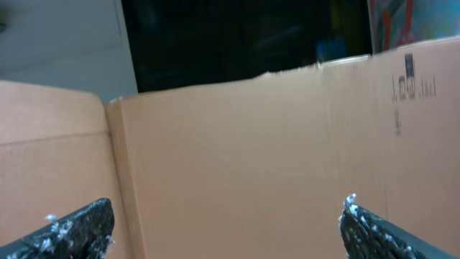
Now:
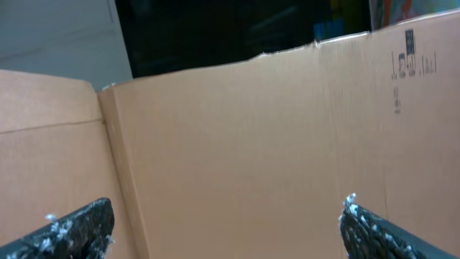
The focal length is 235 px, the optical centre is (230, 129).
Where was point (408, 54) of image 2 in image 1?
[408, 77]
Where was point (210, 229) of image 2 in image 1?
[210, 245]
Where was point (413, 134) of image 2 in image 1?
[414, 155]
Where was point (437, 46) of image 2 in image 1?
[436, 70]
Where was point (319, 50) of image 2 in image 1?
[322, 71]
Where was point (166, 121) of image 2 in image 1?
[170, 135]
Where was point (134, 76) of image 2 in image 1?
[139, 89]
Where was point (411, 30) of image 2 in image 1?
[410, 54]
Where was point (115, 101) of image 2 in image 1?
[121, 114]
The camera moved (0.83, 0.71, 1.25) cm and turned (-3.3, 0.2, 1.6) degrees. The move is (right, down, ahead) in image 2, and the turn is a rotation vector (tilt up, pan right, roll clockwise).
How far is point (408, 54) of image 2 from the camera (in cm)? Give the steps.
In image 1: (408, 77)
Lens distortion: small
Corrected for the turn = (408, 77) rotated by (3.3, -0.2, -1.6) degrees = (408, 58)
Shift in y = 58 - 54 = 4 px, too small to triangulate
Estimated depth ≈ 63.9 cm
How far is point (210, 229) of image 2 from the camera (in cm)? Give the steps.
In image 1: (210, 245)
Lens distortion: small
Corrected for the turn = (210, 245) rotated by (3.3, -0.2, -1.6) degrees = (213, 229)
Shift in x = 213 - 210 = 3 px, too small to triangulate
Estimated depth ≈ 81.1 cm
